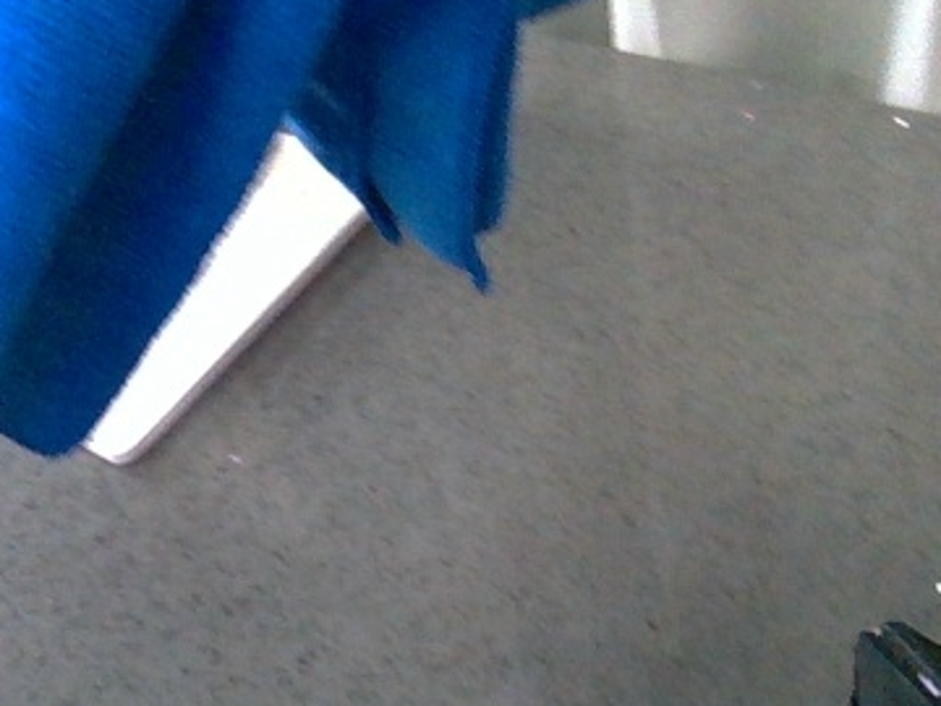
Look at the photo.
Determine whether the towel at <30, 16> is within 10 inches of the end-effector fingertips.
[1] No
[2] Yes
[2]
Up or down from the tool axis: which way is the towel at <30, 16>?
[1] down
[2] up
[2]
